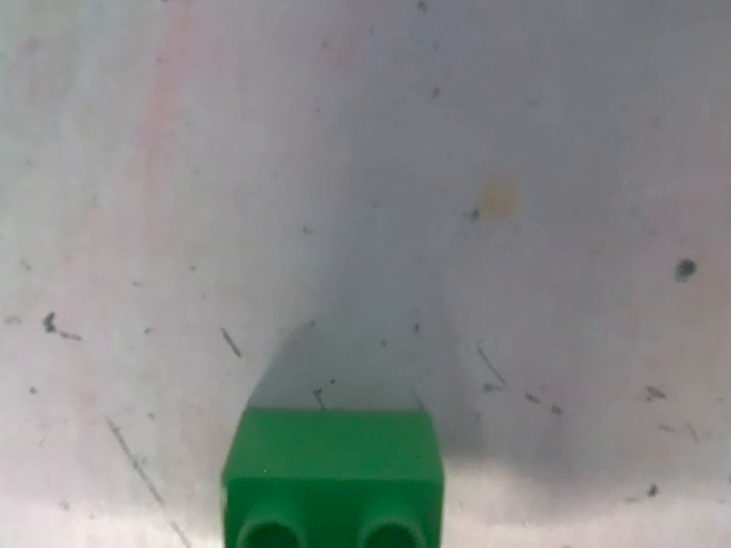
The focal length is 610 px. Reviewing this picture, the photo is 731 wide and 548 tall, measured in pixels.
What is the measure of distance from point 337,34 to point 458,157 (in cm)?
2.6

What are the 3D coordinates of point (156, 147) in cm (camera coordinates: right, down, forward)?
(-3.3, -1.8, 9.6)

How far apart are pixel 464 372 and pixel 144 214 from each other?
0.059m

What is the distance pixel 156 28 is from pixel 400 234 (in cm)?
4.7

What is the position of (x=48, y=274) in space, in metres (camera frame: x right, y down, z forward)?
(-0.052, 0.000, 0.100)

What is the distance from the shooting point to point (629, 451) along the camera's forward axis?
110mm

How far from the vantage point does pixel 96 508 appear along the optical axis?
11.1 cm

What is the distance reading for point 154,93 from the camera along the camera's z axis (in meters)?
0.094

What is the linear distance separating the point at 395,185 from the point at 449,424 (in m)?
0.041

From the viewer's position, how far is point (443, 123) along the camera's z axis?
0.314ft

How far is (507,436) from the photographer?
109mm

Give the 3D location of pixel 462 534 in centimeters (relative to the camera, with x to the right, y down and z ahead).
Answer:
(1.8, 4.5, 11.3)

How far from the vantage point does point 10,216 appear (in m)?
0.098

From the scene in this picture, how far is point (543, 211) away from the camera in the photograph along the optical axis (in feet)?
0.325

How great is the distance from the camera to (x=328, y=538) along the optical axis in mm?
83

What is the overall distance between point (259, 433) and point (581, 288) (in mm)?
57

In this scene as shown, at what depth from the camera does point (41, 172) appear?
0.316 feet

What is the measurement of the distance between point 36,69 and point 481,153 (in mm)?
70
